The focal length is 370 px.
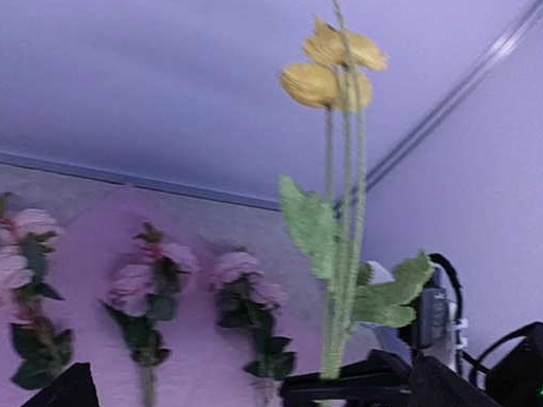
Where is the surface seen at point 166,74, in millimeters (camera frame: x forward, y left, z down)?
(483, 143, -179)

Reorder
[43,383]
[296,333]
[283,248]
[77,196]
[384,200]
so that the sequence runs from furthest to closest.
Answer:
[384,200], [283,248], [296,333], [77,196], [43,383]

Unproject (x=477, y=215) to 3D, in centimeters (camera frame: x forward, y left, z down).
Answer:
(67.3, -41.4, 2.4)

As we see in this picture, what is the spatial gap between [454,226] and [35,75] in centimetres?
78.0

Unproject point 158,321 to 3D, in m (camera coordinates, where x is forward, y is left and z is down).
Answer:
(0.454, 0.145, 0.154)

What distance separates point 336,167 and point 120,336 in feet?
1.849

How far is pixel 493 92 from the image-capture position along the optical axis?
668mm

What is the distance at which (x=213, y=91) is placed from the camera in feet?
1.758

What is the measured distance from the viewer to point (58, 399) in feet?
0.236

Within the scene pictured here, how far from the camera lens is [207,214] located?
0.645 metres

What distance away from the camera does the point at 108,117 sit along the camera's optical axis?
50.0 centimetres

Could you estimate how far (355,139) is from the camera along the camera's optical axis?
0.726m

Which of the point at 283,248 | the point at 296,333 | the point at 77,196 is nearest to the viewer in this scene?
the point at 77,196

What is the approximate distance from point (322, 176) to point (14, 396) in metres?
0.693

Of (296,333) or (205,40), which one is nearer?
(205,40)

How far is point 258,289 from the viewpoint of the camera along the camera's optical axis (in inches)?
20.66

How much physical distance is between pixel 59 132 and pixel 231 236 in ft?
1.091

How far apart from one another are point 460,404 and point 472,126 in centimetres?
76.8

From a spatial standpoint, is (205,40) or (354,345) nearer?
(205,40)

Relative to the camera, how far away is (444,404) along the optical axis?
78 millimetres

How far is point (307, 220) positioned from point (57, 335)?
32.4cm

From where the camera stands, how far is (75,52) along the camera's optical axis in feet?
1.315

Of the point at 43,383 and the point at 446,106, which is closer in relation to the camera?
the point at 43,383
